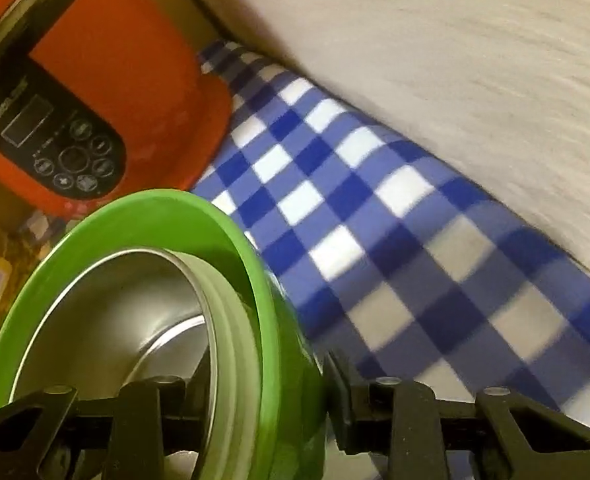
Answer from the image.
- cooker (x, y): (x=59, y=82)
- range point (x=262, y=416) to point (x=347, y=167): 0.245 m
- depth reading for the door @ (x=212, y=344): not in this picture
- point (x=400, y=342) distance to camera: 0.240 m
